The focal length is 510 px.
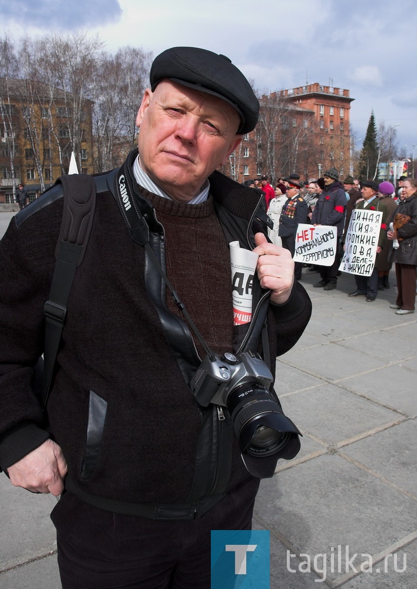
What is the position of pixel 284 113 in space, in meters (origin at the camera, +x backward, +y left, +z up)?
(-50.25, -7.58, 18.00)

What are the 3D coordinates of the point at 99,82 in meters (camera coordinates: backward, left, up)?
(-36.06, 7.79, 15.10)

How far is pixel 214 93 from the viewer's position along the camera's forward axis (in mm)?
1293

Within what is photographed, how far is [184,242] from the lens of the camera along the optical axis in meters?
1.40

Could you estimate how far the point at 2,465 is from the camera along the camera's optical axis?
1.28 meters

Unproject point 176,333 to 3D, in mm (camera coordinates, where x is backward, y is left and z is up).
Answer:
(-1239, 77, -96)

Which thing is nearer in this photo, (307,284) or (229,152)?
(229,152)

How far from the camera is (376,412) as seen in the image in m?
3.90

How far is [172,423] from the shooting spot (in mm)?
1259

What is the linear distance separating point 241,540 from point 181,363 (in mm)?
659

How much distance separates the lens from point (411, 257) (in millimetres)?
6992

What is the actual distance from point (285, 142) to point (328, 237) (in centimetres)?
4536

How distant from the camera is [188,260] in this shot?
1.39 metres

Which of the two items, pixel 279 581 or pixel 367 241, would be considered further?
pixel 367 241

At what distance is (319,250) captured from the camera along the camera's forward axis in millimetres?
9031

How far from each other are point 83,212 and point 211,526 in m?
0.93

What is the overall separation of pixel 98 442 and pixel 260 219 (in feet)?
2.69

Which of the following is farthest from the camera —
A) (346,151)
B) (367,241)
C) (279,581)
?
(346,151)

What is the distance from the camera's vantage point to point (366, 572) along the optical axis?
229cm

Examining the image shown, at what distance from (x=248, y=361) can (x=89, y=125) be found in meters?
40.7

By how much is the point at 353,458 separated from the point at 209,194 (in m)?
2.33

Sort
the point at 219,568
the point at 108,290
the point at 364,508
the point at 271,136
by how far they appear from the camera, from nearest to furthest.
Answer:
1. the point at 108,290
2. the point at 219,568
3. the point at 364,508
4. the point at 271,136

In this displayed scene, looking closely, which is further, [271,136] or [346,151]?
[346,151]
